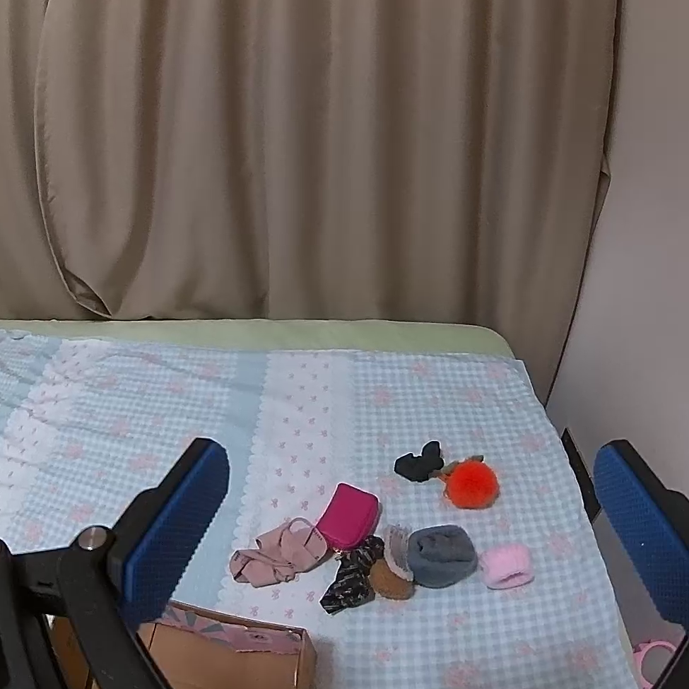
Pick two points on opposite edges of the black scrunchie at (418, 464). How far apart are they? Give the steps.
Physical size ≈ 7.9 cm
Edges: (399, 475), (442, 453)
Size in the image = √((442 - 399)² + (475 - 453)²) = 48 px
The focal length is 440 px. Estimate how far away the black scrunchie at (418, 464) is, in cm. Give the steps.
Distance from the camera = focal length × physical size / size in the image = 440 × 7.9 / 48 = 72.4 cm
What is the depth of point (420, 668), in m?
0.41
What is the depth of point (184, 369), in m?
0.85
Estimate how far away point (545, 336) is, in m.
1.02
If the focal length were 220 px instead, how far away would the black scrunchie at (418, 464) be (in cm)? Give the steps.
Distance from the camera = focal length × physical size / size in the image = 220 × 7.9 / 48 = 36.2 cm
